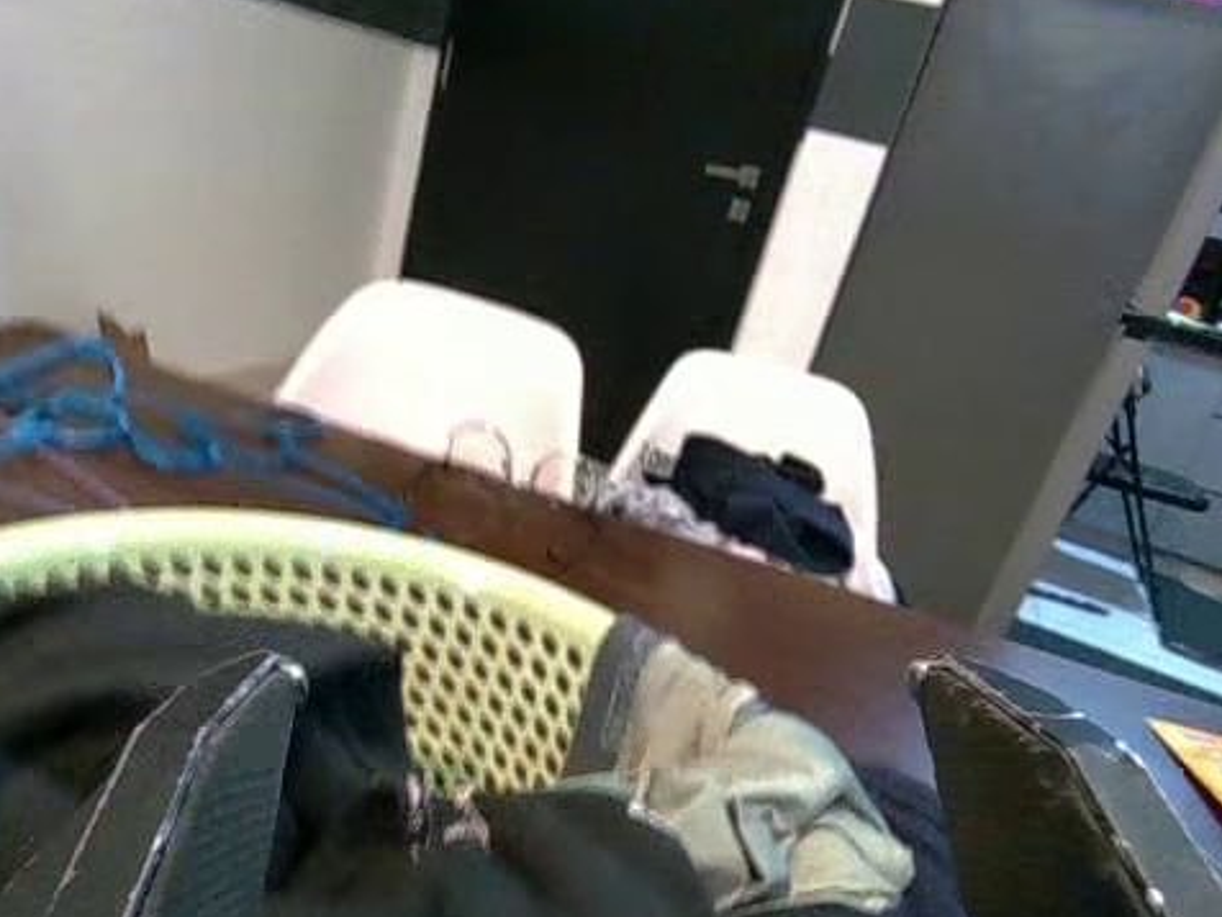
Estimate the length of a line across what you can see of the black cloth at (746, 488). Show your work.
Actual size ≈ 20.6 cm
Endpoints: (678, 454), (852, 542)
Apparent size = √((852 - 678)² + (542 - 454)²) = 195 px
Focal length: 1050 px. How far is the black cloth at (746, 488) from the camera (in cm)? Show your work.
Depth = focal length × actual size / apparent size = 1050 × 20.6 / 195 = 110.9 cm
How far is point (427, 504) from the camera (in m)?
0.753
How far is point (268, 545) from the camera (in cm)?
40.6
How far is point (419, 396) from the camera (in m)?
0.974
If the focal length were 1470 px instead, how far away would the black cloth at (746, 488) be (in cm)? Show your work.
Depth = focal length × actual size / apparent size = 1470 × 20.6 / 195 = 155.3 cm
